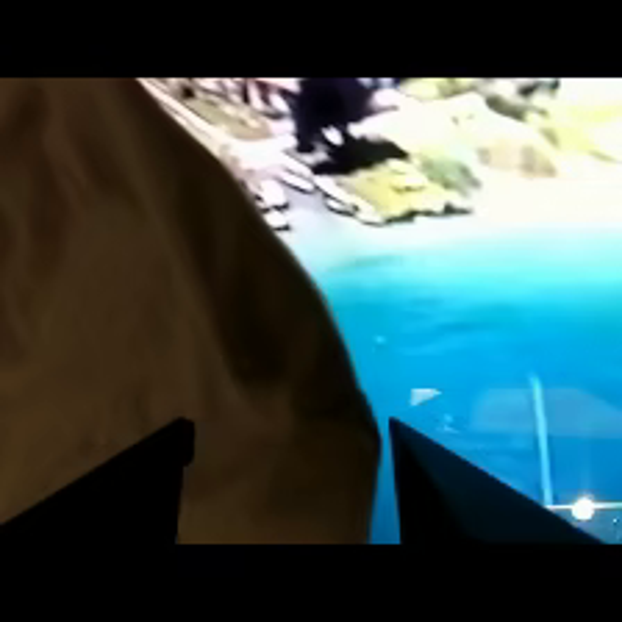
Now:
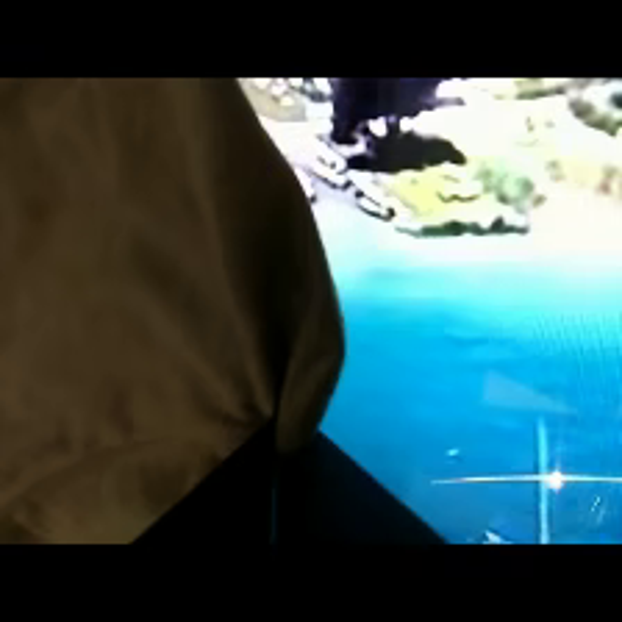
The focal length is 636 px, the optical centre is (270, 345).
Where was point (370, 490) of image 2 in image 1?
on the gripper
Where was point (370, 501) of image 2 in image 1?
on the gripper
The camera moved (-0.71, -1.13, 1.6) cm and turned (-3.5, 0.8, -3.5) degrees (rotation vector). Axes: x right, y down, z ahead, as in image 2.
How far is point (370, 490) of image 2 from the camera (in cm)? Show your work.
Match in image 1: it moves with the camera, so can't triangulate
Depth by eye ≈ 12.1 cm
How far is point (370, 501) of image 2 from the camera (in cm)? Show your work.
Match in image 1: it moves with the camera, so can't triangulate
Depth by eye ≈ 11.6 cm
